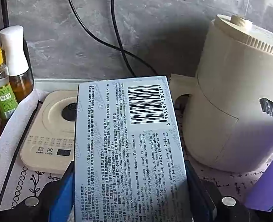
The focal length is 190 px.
The pale blue box at (130, 156) lies at roughly 10.5 centimeters from the camera.
The spot at pixel (182, 188) lies at roughly 9.7 centimeters from the camera.
The spot at pixel (166, 1) lies at roughly 35.2 centimeters from the camera.
The spot at pixel (262, 135) lies at roughly 26.6 centimeters from the camera.
The spot at pixel (95, 127) lies at roughly 11.4 centimeters from the camera.
The spot at pixel (125, 115) lies at roughly 11.8 centimeters from the camera.
